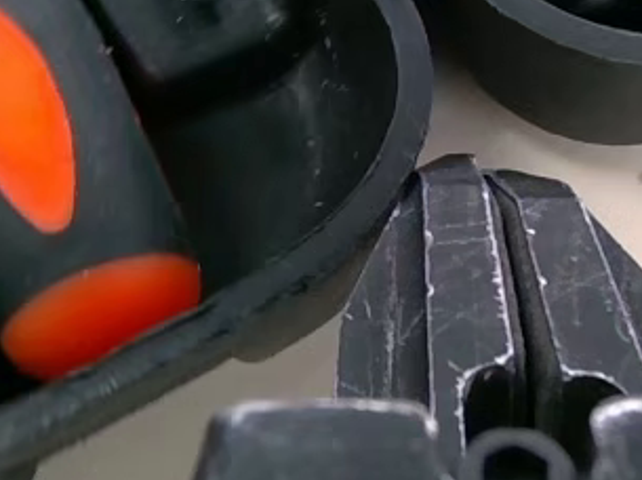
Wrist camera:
Query: quick q: the spot at (415,331) under 10 centimeters from the cam?
Result: Yep
Query: Let me know the depth of the spot at (419,38). Use a full sentence.
Result: The spot at (419,38) is at a depth of 9.8 centimeters.
Query: Based on this photo, what's the distance between the spot at (373,262) and the spot at (529,283)? Reply in plain English.
Result: Straight-line distance, the spot at (373,262) to the spot at (529,283): 1.5 centimeters.
Query: What's the camera depth reading for the spot at (529,283)? Use a full sentence.
Result: The depth of the spot at (529,283) is 7.3 centimeters.
Query: How far do you reckon the spot at (415,331) is from the spot at (137,140)? Use a full sentence.
Result: The vector from the spot at (415,331) to the spot at (137,140) has a length of 4.7 centimeters.
Query: Find the distance between the spot at (211,74) and the camera. Use a full sentence.
Result: The spot at (211,74) lies at roughly 11.7 centimeters from the camera.
Query: Does the spot at (373,262) or the spot at (137,140) sit farther from the camera? Use a full sentence.
Result: Comparing the spot at (373,262) with the spot at (137,140), the object at greater depth is the spot at (137,140).
Query: how far away is the spot at (270,9) from the camera in this shot
Use a full sentence.
Result: Along the camera's viewing axis, the spot at (270,9) is 11.8 centimeters out.
